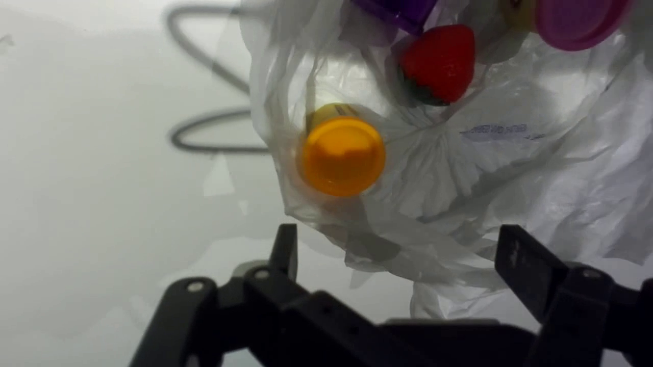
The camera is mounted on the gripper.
Q: Please tell me the depth of the spot at pixel column 626, row 147 as seen from the camera. Roughly is fine.
A: Approx. 26 cm
Q: In this picture, how far from the camera is the spot at pixel column 103, row 271? Roughly is fine.
A: Approx. 32 cm
Q: Tell me the distance from the viewpoint to the spot at pixel column 103, row 87. Roughly is fine.
A: Approx. 24 cm
